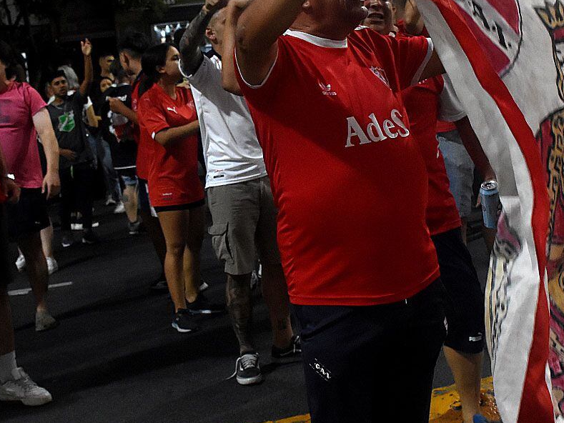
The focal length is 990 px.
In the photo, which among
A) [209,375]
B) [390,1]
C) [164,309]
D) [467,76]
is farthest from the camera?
[164,309]

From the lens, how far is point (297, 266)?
2.70 m

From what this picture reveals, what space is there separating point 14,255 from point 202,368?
619cm

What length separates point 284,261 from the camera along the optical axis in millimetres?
2763

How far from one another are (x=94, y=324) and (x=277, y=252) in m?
2.14

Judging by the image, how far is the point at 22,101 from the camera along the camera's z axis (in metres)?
7.15

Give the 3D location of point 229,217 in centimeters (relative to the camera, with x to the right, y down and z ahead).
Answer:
(-29, 3, 546)

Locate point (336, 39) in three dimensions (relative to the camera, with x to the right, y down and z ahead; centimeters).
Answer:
(15, -47, 271)

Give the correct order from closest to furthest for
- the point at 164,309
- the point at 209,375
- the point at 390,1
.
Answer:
the point at 390,1, the point at 209,375, the point at 164,309

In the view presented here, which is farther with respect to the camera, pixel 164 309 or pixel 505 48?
pixel 164 309

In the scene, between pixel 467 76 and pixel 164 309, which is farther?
pixel 164 309

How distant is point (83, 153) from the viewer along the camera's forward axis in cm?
1102

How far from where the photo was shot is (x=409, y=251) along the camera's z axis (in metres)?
2.68

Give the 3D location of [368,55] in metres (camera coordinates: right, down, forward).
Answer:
(0.25, -0.45, 2.85)

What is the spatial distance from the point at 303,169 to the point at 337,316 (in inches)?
15.7

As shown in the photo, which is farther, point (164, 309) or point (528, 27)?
point (164, 309)

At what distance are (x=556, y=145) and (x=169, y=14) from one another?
22.9 metres

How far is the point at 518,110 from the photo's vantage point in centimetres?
252

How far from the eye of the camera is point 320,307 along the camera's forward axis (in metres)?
2.66

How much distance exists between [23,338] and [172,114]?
1917mm

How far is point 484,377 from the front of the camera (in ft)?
15.9

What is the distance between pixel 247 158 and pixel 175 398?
52.3 inches

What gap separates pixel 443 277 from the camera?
3.78 metres
